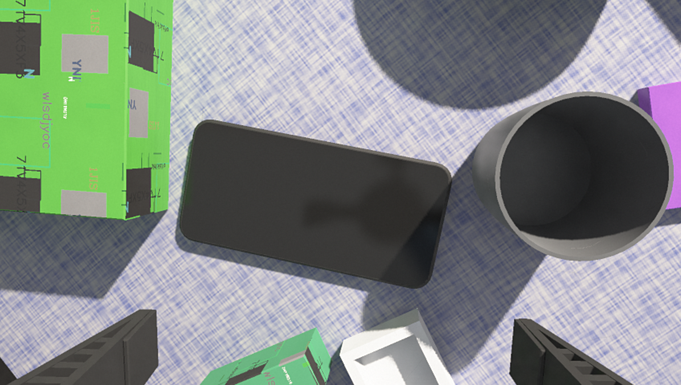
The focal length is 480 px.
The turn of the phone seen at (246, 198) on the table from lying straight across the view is 11 degrees.
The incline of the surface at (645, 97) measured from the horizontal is 88 degrees.
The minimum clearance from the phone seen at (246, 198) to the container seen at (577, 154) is 1.1 cm.
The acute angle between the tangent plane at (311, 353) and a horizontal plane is 90 degrees.
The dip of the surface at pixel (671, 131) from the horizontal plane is 0 degrees.
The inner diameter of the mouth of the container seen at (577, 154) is 6.4 cm.
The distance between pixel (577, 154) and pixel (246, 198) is 18.1 cm.
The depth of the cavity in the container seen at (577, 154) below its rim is 6.8 cm.
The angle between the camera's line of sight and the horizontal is 82 degrees.
